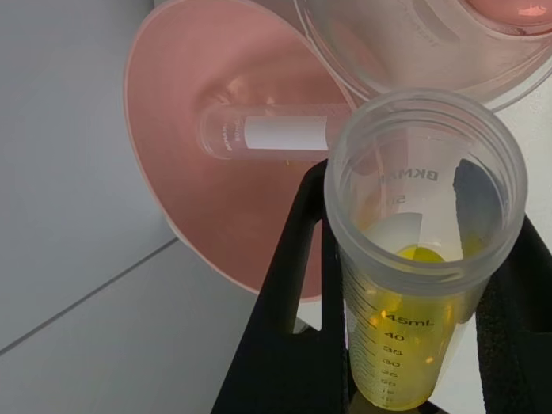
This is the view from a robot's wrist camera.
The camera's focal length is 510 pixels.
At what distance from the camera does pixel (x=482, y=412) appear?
0.323 metres
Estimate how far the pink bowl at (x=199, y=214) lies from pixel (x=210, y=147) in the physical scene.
0.038 metres
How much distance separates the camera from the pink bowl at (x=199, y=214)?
0.299 metres
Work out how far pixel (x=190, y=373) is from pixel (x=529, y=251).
0.574 metres
